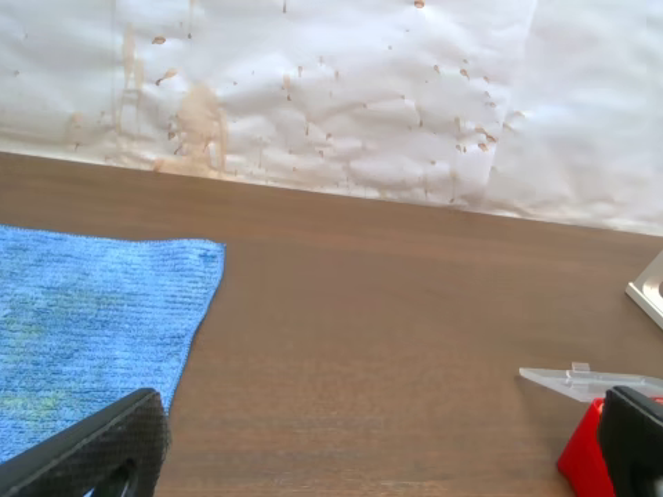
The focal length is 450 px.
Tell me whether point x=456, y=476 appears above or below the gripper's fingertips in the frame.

Below.

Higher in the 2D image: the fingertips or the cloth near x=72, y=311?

The cloth near x=72, y=311.

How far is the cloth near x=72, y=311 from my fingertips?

330 mm.

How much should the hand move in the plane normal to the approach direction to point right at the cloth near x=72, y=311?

Left: 239 mm, then down: 117 mm.

